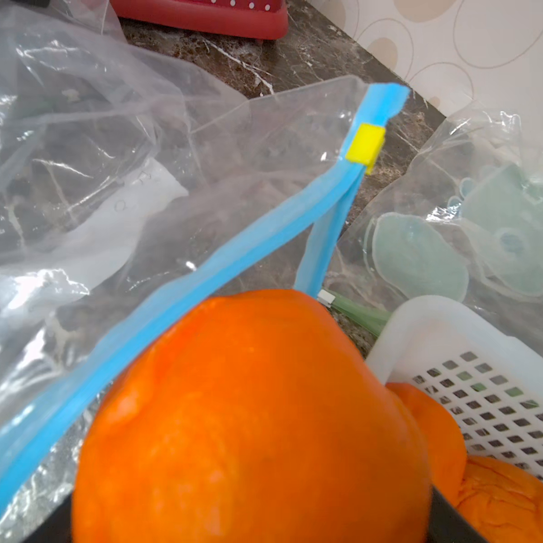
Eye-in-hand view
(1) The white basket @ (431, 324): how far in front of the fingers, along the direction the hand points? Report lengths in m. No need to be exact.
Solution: 0.10 m
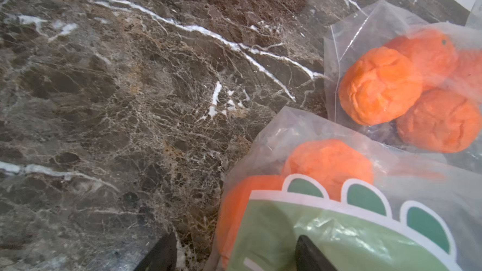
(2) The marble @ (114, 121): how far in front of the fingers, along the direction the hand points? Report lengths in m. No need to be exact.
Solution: 0.09 m
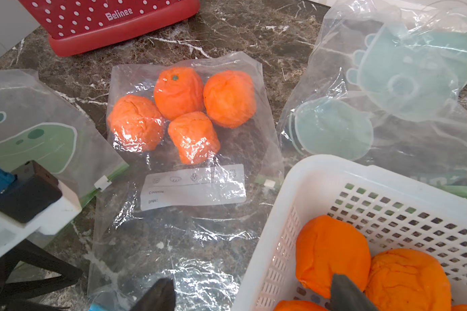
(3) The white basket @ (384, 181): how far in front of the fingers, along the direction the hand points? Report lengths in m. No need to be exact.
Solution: 0.10 m
